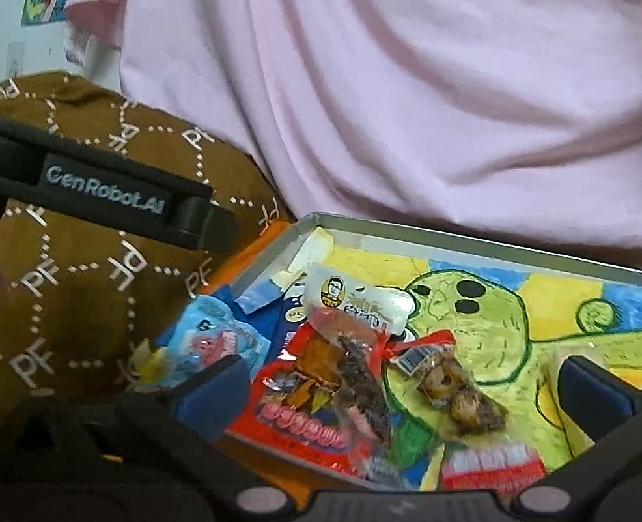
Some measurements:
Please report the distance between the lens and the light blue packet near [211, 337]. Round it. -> I'd estimate 31 centimeters.
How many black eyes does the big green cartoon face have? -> The big green cartoon face has two black eyes.
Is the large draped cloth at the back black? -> No, the large draped cloth at the back is pale pink.
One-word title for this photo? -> Snacks
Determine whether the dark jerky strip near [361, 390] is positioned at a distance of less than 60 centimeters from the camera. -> Yep
